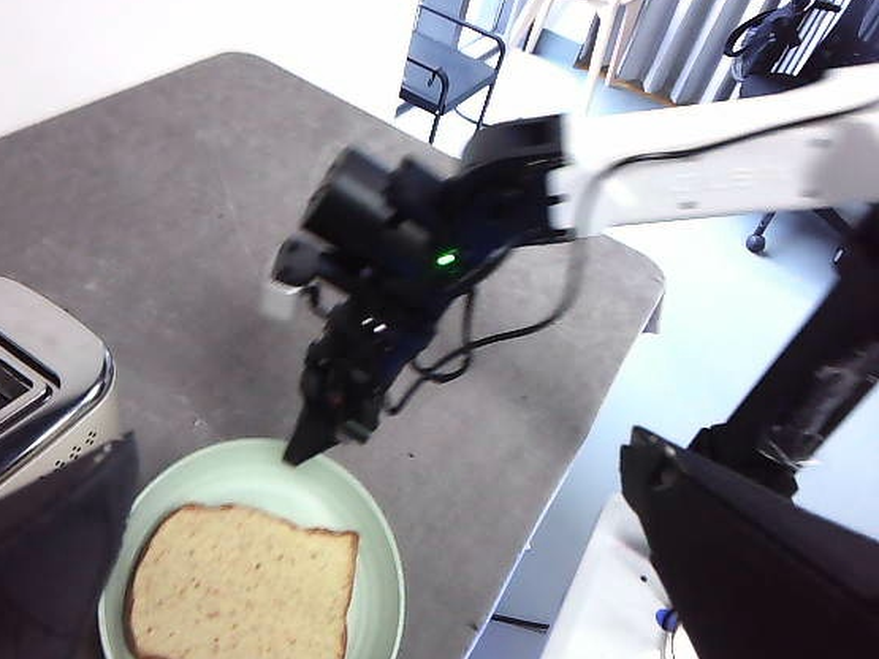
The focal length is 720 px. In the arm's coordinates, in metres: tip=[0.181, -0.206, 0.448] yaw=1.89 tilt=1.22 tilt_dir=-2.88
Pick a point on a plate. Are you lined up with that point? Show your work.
Plate: pixel (380, 563)
Where the gripper would land, going straight down: below the image
Offset right in the image ~ 0.060 m
Offset up in the image ~ 0.200 m
Image right, in the arm's axes = (cos(yaw), sin(yaw)) = (cos(1.89), sin(1.89)) = (-0.314, 0.949)
Image up, in the arm's axes = (-sin(yaw), cos(yaw)) = (-0.949, -0.314)
Move = offset right * image right + offset up * image up = 0.060 * (-0.314, 0.949) + 0.200 * (-0.949, -0.314) = (-0.209, -0.006) m
Goal = tip + move = (0.181, -0.206) + (-0.209, -0.006) = (-0.028, -0.212) m
Distance to move = sqrt((-0.209)**2 + (-0.006)**2) = 0.209 m
Lined up (within 0.02 m)? 0.209 >= 0.02, so no
